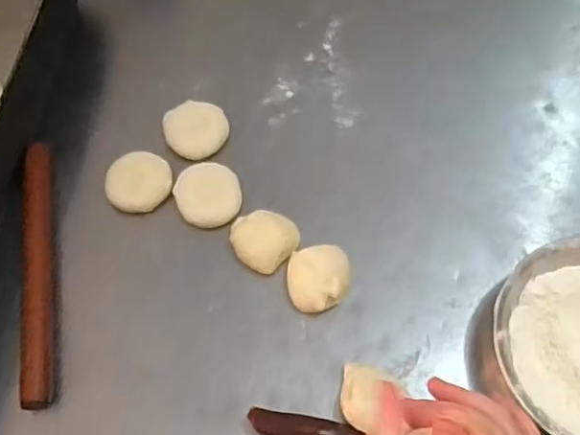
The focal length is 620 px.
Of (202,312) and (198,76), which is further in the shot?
(198,76)

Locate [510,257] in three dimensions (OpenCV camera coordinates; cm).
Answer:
(21.5, 3.9, 59.8)

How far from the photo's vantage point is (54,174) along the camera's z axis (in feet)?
2.229

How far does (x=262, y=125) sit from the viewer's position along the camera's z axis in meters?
0.690

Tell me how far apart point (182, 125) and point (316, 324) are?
10.43 inches

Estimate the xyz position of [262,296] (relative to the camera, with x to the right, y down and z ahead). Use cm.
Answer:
(-2.6, 7.5, 58.8)

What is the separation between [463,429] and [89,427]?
35.0cm

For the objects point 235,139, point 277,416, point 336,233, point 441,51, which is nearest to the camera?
point 277,416

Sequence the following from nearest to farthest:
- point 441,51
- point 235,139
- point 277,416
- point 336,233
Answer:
point 277,416 < point 336,233 < point 235,139 < point 441,51

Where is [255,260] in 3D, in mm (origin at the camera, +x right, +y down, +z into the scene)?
(-33, 41, 593)

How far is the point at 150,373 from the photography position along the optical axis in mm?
569

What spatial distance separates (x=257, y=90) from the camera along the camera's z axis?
713 millimetres

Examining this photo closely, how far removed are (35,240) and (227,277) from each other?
0.197 meters

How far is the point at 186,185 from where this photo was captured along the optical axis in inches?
24.78

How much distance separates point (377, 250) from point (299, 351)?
0.414ft

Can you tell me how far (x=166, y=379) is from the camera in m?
0.567

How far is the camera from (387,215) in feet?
2.052

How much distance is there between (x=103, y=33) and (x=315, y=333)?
47.5cm

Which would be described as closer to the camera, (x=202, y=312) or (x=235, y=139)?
(x=202, y=312)

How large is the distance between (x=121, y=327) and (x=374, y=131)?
13.10 inches

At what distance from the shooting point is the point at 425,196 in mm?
633

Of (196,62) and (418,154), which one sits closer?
(418,154)

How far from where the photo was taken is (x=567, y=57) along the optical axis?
2.475ft
